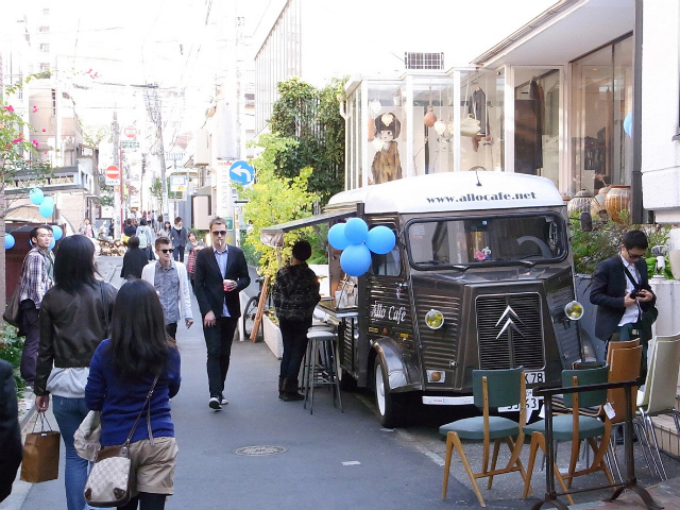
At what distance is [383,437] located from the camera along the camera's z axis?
8.99 metres

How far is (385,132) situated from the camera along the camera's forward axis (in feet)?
66.5

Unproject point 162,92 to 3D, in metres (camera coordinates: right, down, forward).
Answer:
(-11.20, -10.20, 55.00)

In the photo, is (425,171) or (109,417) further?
(425,171)

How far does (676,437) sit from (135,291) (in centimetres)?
533

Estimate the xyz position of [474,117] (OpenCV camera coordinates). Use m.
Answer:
(2.98, -3.05, 19.36)

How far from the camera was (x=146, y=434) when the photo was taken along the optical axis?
459 cm

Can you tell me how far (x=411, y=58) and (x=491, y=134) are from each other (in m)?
4.71

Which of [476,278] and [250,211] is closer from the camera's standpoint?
[476,278]

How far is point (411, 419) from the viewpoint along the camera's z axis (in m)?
9.83

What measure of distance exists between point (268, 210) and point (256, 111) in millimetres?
24482

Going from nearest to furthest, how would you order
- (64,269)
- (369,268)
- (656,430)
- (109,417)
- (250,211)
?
(109,417) → (64,269) → (656,430) → (369,268) → (250,211)

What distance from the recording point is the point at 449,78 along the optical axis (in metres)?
19.2

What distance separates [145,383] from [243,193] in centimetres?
1297

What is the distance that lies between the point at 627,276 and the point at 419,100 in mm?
12138

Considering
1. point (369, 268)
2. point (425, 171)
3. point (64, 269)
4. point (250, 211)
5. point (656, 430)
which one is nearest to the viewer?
point (64, 269)

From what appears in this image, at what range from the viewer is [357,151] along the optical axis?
21.8m

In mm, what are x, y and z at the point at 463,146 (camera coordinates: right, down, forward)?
(2775, -2442, 19594)

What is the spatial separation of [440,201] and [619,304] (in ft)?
6.96

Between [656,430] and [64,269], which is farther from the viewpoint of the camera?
[656,430]

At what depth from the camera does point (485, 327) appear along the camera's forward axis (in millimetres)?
8461

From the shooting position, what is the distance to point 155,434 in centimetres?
461

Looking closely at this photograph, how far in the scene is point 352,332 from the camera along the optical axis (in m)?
10.3
